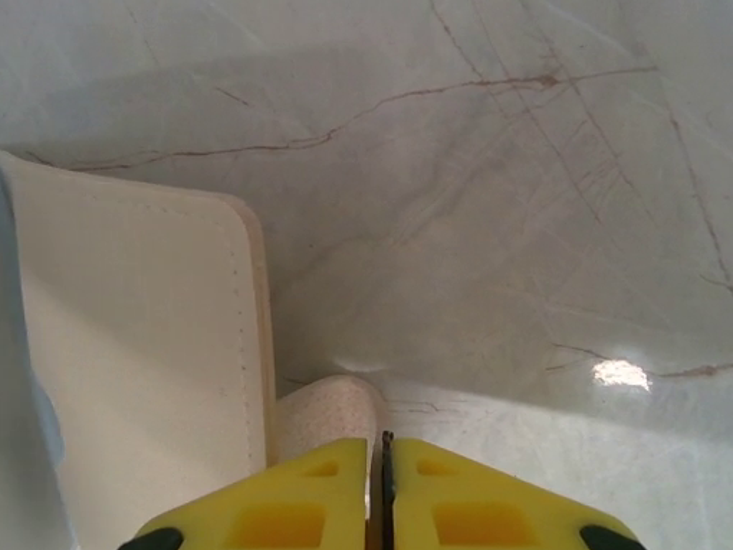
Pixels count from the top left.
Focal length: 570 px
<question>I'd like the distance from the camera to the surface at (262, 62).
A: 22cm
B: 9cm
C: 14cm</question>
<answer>B: 9cm</answer>
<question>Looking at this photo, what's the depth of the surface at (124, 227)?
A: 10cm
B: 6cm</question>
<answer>A: 10cm</answer>
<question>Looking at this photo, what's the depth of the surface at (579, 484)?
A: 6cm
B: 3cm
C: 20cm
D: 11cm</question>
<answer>D: 11cm</answer>
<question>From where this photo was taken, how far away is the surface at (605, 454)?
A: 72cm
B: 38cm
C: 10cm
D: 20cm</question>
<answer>C: 10cm</answer>
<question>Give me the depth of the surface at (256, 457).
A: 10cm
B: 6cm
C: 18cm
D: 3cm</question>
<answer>A: 10cm</answer>
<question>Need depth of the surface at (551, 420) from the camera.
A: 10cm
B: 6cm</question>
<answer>A: 10cm</answer>
